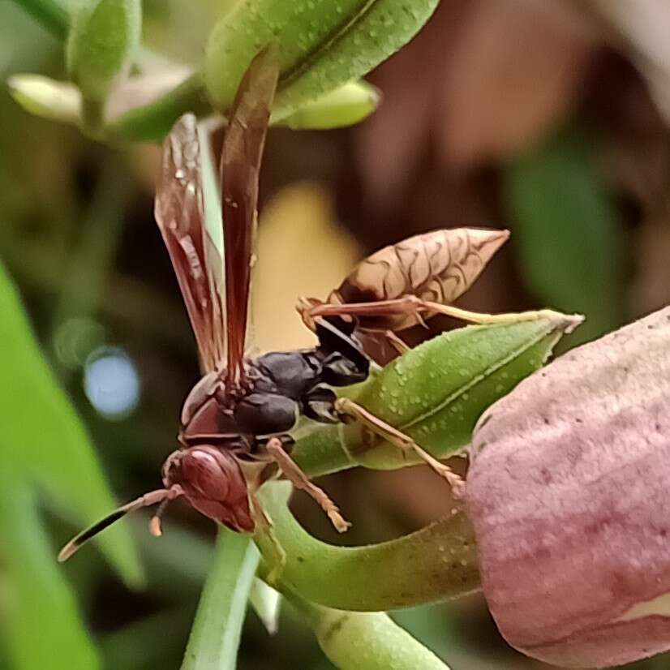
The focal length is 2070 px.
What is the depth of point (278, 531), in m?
0.111
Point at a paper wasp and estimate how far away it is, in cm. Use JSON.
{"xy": [270, 382], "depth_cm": 12.6}
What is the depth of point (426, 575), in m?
0.104
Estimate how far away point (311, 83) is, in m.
0.113
